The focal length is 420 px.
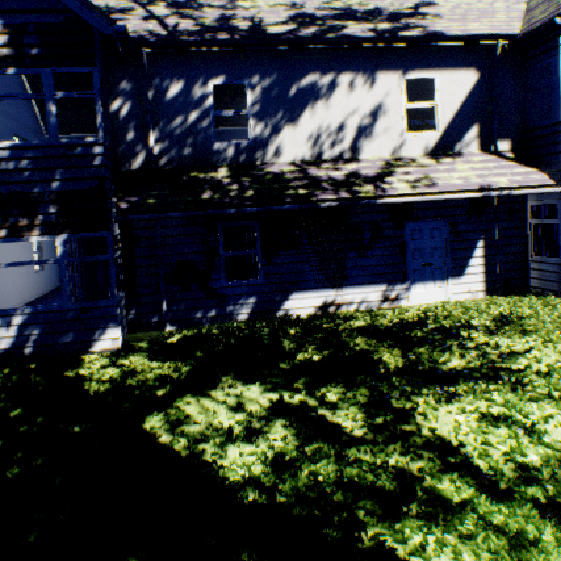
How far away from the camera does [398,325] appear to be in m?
9.84

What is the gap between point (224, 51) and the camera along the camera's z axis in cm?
969

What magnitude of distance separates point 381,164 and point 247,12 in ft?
18.9

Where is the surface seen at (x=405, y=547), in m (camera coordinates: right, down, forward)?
(1.13, 2.46, 4.36)

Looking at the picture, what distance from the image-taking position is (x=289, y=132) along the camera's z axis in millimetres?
10381

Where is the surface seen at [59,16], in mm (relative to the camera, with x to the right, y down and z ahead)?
(-4593, -5498, 7818)

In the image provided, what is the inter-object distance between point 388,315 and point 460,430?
4.76 m

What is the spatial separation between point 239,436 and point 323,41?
29.4 ft

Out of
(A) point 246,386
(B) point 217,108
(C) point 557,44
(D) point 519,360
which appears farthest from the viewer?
(B) point 217,108

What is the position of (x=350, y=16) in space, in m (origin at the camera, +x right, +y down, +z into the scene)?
(1.95, -7.42, 11.36)

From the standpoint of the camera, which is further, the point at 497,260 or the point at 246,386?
the point at 497,260

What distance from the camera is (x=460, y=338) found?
29.7 feet

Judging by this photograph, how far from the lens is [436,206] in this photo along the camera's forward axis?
1155cm

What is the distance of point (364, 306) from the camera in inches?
452

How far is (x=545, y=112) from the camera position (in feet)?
53.8

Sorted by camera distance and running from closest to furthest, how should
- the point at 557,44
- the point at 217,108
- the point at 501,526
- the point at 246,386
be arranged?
the point at 501,526 < the point at 246,386 < the point at 557,44 < the point at 217,108

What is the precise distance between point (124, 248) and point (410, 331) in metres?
6.81

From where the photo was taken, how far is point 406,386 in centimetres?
731

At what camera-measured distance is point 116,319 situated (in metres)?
9.00

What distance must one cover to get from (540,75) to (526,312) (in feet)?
36.2

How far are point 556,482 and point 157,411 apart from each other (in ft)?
16.3

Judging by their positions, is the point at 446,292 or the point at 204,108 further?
the point at 446,292

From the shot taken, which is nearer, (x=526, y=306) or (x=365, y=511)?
(x=365, y=511)
